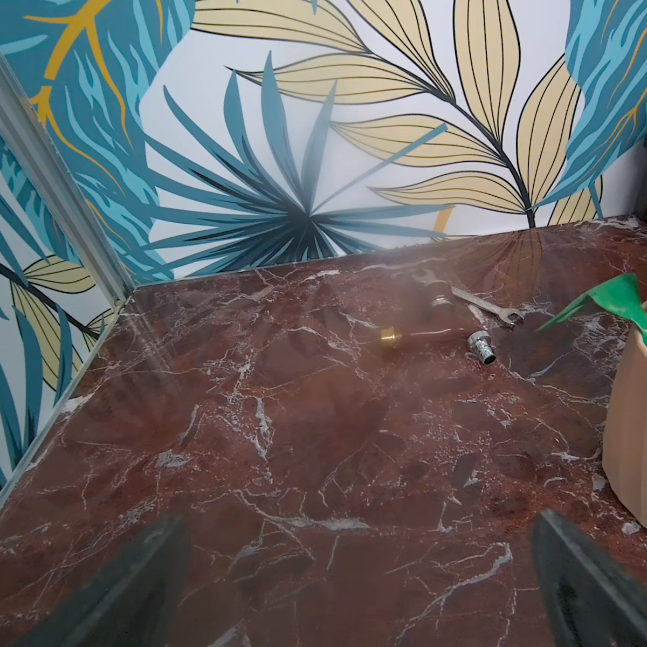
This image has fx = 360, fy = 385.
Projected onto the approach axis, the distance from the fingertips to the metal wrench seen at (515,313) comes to 30.9 cm.
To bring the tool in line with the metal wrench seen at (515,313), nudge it right.
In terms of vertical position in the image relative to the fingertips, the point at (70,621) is further down.
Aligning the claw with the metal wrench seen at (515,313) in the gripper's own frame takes 17.9 cm right and 9.0 cm down.
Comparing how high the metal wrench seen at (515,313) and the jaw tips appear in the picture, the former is higher.
